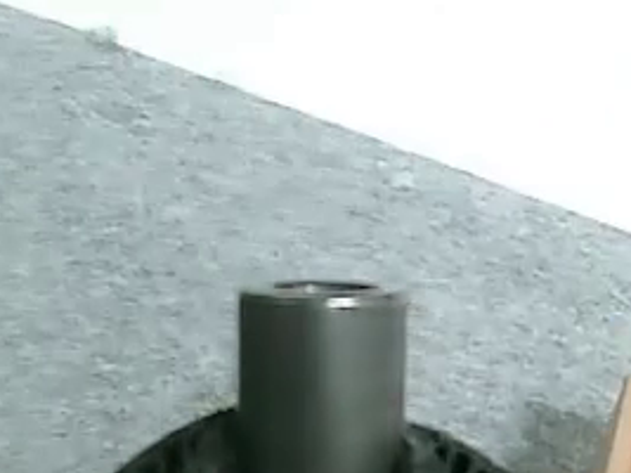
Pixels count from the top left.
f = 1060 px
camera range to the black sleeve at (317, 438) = 11.6 centimetres.
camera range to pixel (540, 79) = 44.2 centimetres.
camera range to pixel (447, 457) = 12.1 centimetres.
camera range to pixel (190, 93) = 47.2 centimetres.
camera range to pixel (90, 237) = 36.6 centimetres.
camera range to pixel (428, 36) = 45.0 centimetres.
